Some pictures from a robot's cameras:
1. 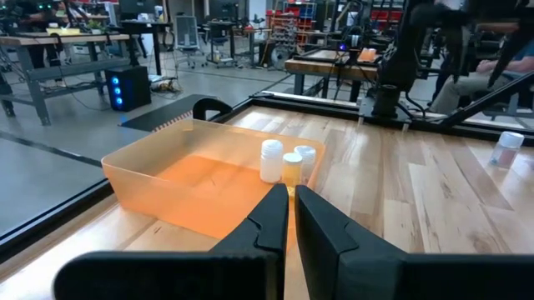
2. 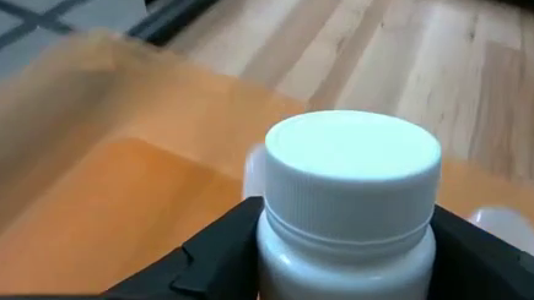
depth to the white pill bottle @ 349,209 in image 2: 74 mm
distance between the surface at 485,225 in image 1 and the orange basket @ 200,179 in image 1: 406 mm
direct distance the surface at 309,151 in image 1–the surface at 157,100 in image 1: 3970 mm
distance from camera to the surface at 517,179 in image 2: 253 mm
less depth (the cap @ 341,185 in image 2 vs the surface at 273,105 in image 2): The cap @ 341,185 in image 2
